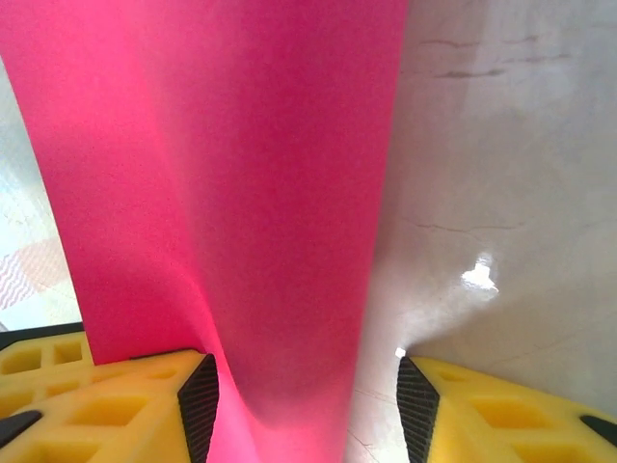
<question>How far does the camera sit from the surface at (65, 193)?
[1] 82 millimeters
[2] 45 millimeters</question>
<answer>1</answer>
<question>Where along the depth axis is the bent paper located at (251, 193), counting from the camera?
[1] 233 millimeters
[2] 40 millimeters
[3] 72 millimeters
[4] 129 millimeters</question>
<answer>3</answer>
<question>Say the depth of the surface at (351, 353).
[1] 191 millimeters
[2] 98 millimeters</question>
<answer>2</answer>
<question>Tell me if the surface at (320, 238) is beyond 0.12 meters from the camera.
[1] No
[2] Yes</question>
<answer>1</answer>
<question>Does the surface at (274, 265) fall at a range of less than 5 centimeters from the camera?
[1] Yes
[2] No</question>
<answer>2</answer>
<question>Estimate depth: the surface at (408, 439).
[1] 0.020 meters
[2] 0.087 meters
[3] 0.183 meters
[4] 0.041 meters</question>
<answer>2</answer>
